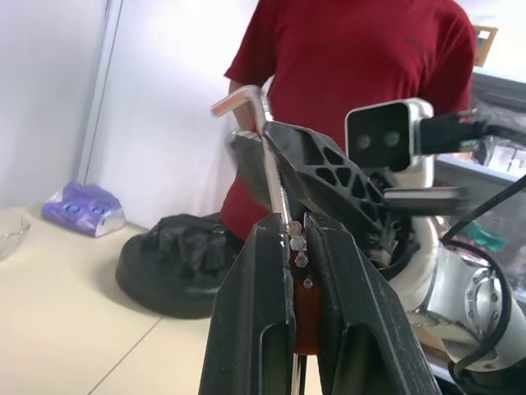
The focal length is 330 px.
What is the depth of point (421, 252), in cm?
16.5
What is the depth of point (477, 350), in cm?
20.9
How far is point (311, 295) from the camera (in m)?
0.07
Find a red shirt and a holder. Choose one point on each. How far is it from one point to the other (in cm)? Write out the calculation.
Red shirt: at (353, 65), depth ≈ 57.3 cm
Holder: at (306, 306), depth ≈ 7.1 cm
Gap in the image plane ≈ 30.4 cm
Depth gap = 57.3 − 7.1 = 50.2 cm
Straight-line distance = √(gap in the image plane² + depth gap²) = √(30.4² + 50.2²) = 58.7 cm
